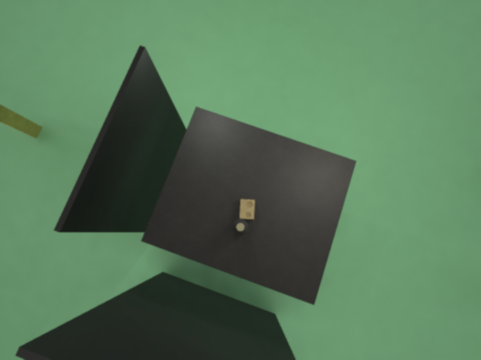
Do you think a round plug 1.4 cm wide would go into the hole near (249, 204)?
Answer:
yes
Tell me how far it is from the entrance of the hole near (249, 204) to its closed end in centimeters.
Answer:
1.4 cm
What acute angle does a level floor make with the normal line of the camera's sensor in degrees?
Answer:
80°
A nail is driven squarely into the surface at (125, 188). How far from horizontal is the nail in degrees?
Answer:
0°
